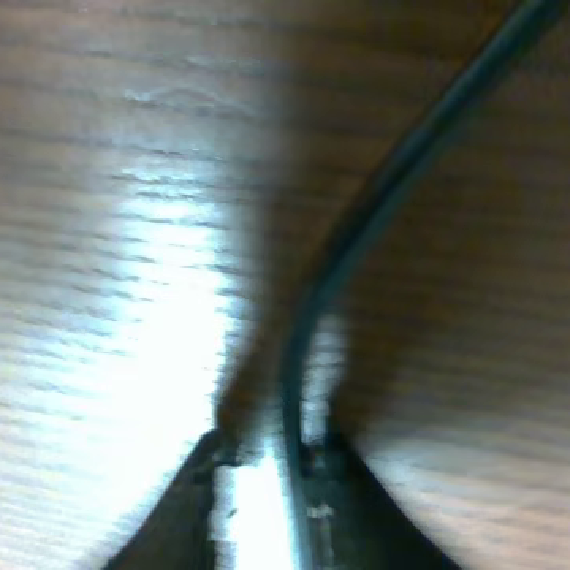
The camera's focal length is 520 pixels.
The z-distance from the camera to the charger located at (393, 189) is 7.1 cm.
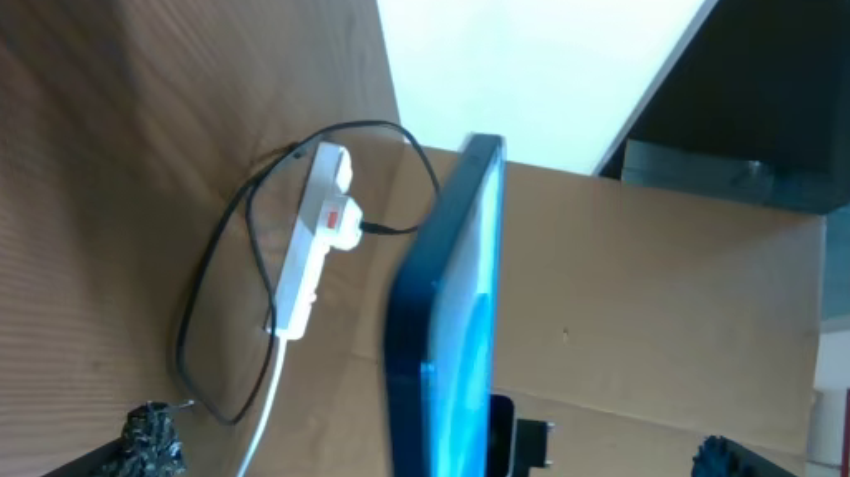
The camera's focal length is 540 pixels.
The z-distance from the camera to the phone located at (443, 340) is 8.9 cm.
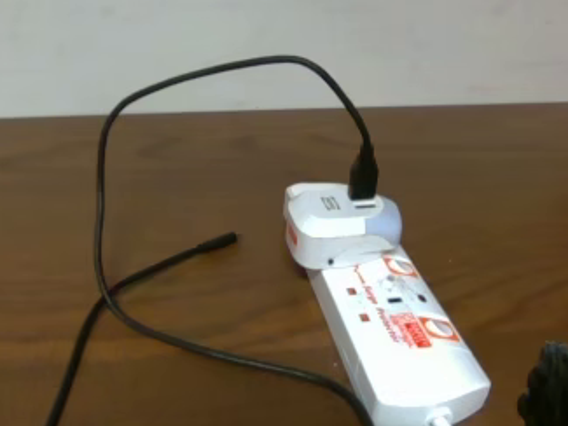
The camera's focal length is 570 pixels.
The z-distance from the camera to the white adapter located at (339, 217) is 34.9 cm.
